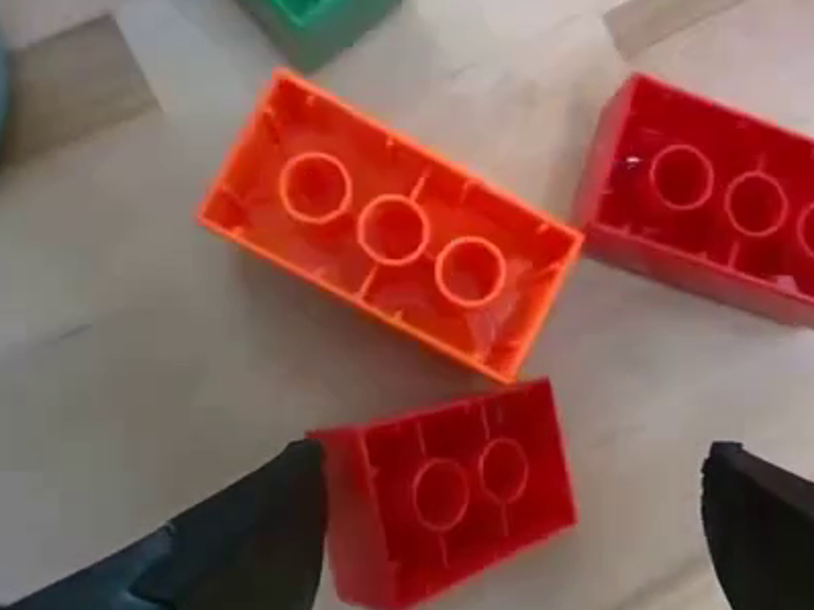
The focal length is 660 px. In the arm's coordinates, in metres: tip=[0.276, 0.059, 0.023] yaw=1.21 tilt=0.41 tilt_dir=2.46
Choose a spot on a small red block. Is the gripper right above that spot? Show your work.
Small red block: at (447, 482)
Where the gripper would land: (498, 459)
Gap right in the image ≈ -0.009 m
Gap up in the image ≈ -0.004 m
Image right, in the arm's axes = (cos(yaw), sin(yaw)) = (cos(1.21), sin(1.21)) = (0.353, 0.936)
Image up, in the arm's axes = (-sin(yaw), cos(yaw)) = (-0.936, 0.353)
Move = gap right × image right + gap up × image up = -0.009 × (0.353, 0.936) + (-0.004) × (-0.936, 0.353) = (0.001, -0.010) m
New position = tip + move = (0.276, 0.059) + (0.001, -0.010) = (0.277, 0.049) m
Distance to move = √(0.001² + (-0.010)²) = 0.010 m
Lined up (within 0.02 m)? 0.010 < 0.02, so yes
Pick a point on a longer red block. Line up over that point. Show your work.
Longer red block: at (747, 194)
Where the gripper would land: (498, 459)
Gap right in the image ≈ 0.051 m
Gap up in the image ≈ 0.052 m
Image right, in the arm's axes = (cos(yaw), sin(yaw)) = (cos(1.21), sin(1.21)) = (0.353, 0.936)
Image up, in the arm's axes = (-sin(yaw), cos(yaw)) = (-0.936, 0.353)
Move = gap right × image right + gap up × image up = 0.051 × (0.353, 0.936) + 0.052 × (-0.936, 0.353) = (-0.031, 0.066) m
New position = tip + move = (0.276, 0.059) + (-0.031, 0.066) = (0.245, 0.125) m
Distance to move = √((-0.031)² + 0.066²) = 0.073 m
Already lined up (within 0.02 m)? 0.073 ≥ 0.02, so no
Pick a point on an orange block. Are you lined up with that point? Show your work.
Orange block: at (392, 227)
Where the gripper would land: (498, 459)
Gap right in the image ≈ -0.019 m
Gap up in the image ≈ 0.043 m
Image right, in the arm's axes = (cos(yaw), sin(yaw)) = (cos(1.21), sin(1.21)) = (0.353, 0.936)
Image up, in the arm's axes = (-sin(yaw), cos(yaw)) = (-0.936, 0.353)
Move = gap right × image right + gap up × image up = -0.019 × (0.353, 0.936) + 0.043 × (-0.936, 0.353) = (-0.047, -0.003) m
New position = tip + move = (0.276, 0.059) + (-0.047, -0.003) = (0.229, 0.056) m
Distance to move = √((-0.047)² + (-0.003)²) = 0.047 m
Lined up (within 0.02 m)? 0.047 ≥ 0.02, so no
